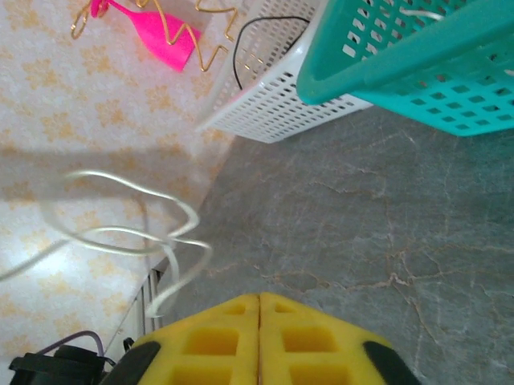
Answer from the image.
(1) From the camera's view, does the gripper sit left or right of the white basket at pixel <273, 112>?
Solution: Left
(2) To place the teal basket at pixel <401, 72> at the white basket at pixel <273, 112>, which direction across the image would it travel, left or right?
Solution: Left
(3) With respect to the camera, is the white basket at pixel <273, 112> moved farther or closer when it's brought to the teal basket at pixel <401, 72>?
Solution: Closer
